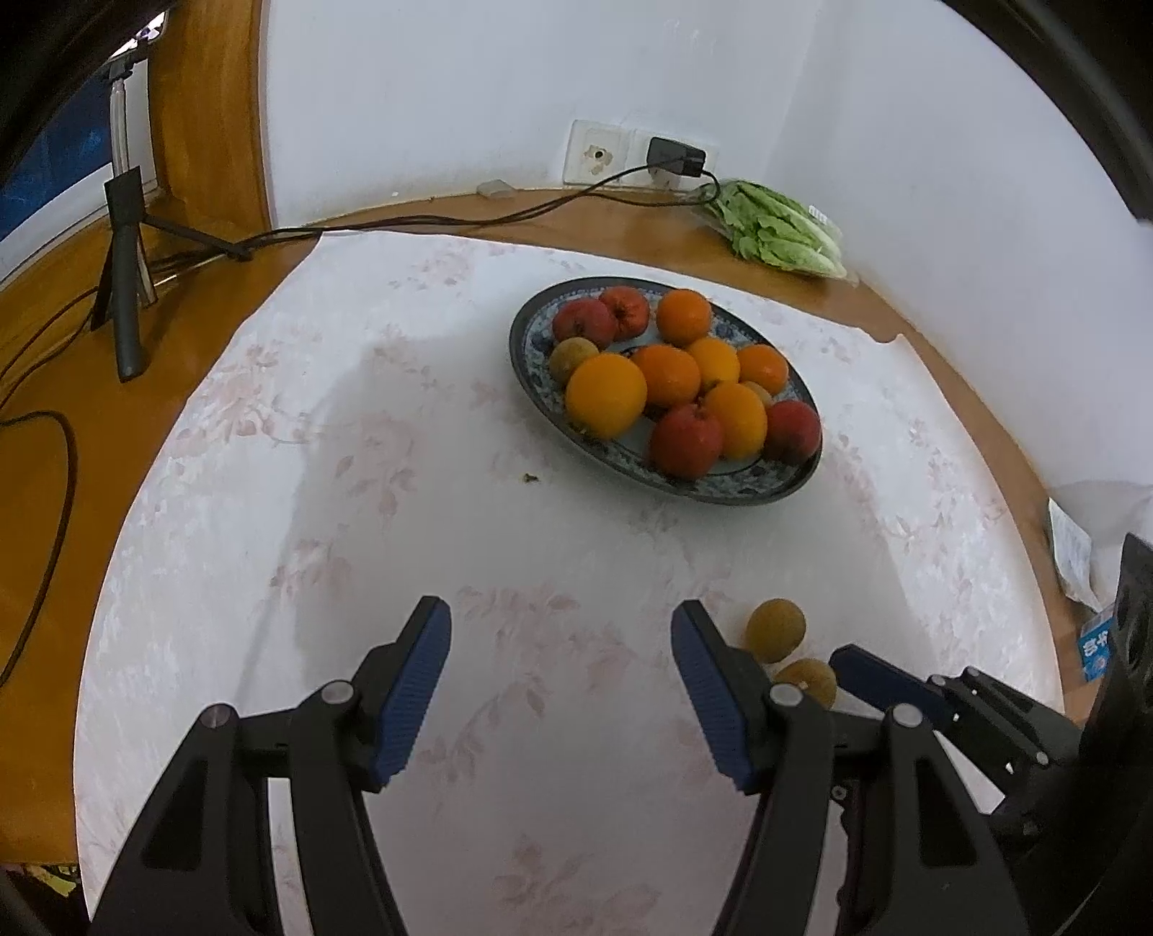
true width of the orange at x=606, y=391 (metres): 0.032
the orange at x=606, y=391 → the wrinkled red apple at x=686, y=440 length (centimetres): 3.7
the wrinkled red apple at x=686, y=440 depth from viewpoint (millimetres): 171
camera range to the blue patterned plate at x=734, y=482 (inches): 7.5
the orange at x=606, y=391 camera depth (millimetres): 172
